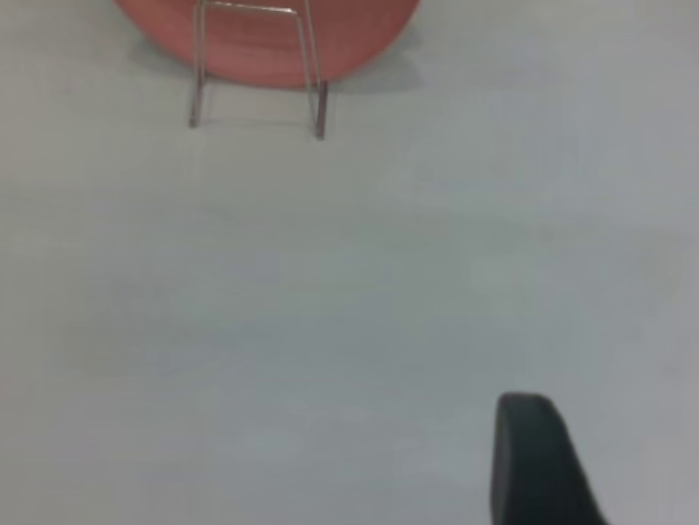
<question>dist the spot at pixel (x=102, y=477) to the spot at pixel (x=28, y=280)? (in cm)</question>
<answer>Approx. 12.7 centimetres</answer>
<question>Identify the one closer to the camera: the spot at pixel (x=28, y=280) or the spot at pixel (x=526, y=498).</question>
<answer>The spot at pixel (x=526, y=498)</answer>
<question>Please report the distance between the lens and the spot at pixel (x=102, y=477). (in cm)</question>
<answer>Approx. 41.8 centimetres</answer>
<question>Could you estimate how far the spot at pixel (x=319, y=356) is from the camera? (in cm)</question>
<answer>Approx. 45.8 centimetres</answer>
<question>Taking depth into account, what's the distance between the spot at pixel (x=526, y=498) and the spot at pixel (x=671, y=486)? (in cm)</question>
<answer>Approx. 38.0 centimetres</answer>
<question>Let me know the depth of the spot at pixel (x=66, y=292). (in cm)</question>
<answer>Approx. 46.9 centimetres</answer>
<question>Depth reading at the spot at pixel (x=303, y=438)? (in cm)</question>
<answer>Approx. 43.4 centimetres</answer>
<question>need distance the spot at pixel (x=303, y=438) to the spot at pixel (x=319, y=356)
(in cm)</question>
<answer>Approx. 4.8 centimetres</answer>
